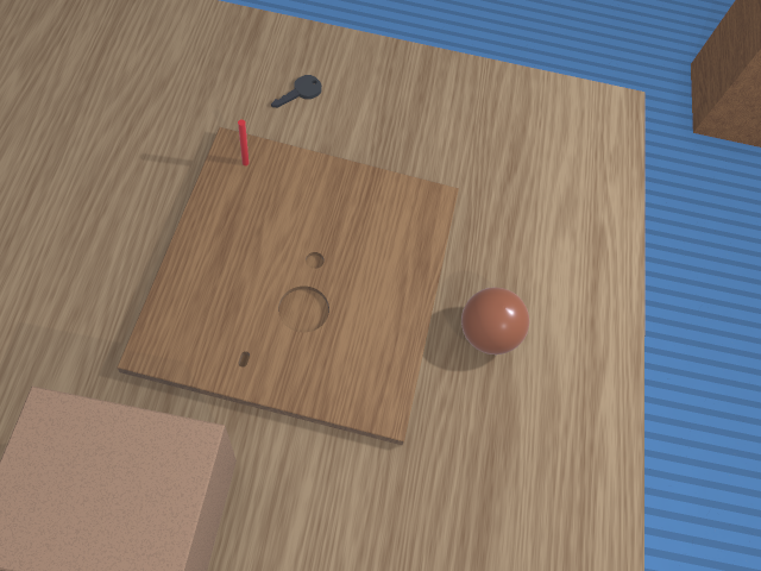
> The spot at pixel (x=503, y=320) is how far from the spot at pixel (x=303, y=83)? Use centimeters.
24.6 cm
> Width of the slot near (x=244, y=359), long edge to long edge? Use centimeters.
0.5 cm
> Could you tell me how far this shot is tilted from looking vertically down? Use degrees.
27°
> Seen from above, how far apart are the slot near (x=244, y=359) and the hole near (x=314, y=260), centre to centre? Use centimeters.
8.2 cm
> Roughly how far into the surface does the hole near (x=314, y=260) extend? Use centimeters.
0.4 cm
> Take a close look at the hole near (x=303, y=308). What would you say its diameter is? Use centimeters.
3.2 cm
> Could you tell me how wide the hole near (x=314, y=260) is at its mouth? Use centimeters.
1.2 cm
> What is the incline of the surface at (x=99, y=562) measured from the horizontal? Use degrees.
0°
